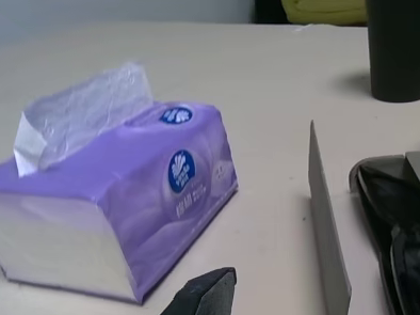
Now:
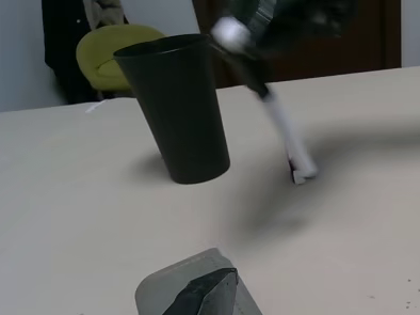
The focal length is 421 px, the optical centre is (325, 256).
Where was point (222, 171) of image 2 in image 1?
[419, 97]
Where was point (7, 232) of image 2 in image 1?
[229, 111]
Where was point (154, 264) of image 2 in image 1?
[349, 158]
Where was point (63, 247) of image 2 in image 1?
[273, 130]
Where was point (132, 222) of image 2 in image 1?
[332, 123]
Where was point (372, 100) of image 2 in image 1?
out of view
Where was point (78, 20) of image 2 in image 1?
out of view
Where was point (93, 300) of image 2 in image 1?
[296, 173]
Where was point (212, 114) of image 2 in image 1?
out of view
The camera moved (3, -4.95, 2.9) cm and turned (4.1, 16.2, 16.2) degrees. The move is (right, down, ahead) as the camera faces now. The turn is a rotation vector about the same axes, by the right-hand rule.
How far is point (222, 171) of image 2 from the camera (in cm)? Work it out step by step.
In image 1: (419, 97)
Lens distortion: small
Without the rotation = (419, 97) rotated by (-4.1, -16.2, -16.2) degrees = (257, 129)
Parallax in y = 129 − 171 = -42 px
Pixels from centre = 129 − 256 = -127 px
Depth = (focal length × move down − pixels from centre × move ahead) ÷ parallax = (421 × (-4.95) − (-127) × 2.9) ÷ (-42) = (-2083.95 − (-368.3)) ÷ (-42) = -1715.65 ÷ (-42) = 40.8 cm
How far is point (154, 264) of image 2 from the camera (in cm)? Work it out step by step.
In image 1: (349, 158)
Lens distortion: small
Without the rotation = (349, 158) rotated by (-4.1, -16.2, -16.2) degrees = (205, 201)
Parallax in y = 201 − 264 = -63 px
Pixels from centre = 201 − 256 = -55 px
Depth = (focal length × move down − pixels from centre × move ahead) ÷ parallax = (421 × (-4.95) − (-55) × 2.9) ÷ (-63) = (-2083.95 − (-159.5)) ÷ (-63) = -1924.45 ÷ (-63) = 30.5 cm
